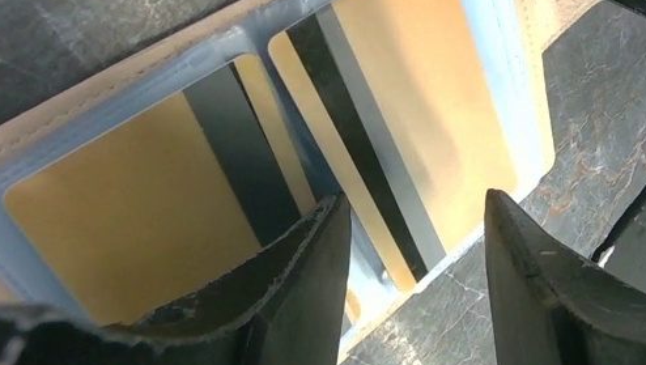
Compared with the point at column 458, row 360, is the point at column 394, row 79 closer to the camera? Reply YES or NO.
YES

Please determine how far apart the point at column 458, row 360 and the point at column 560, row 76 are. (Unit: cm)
11.0

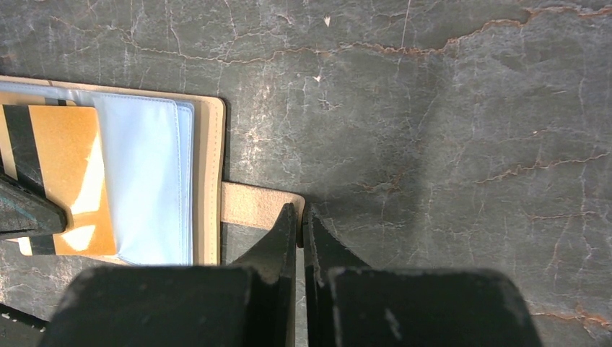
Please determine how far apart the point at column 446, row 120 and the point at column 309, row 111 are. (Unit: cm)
5.9

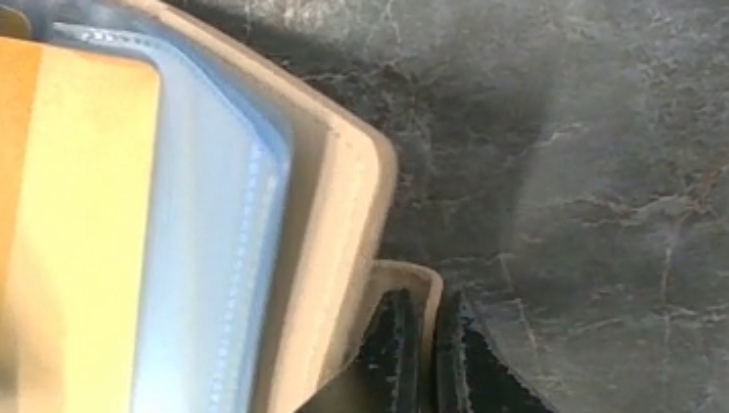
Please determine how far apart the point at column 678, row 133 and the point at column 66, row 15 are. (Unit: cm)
10.3

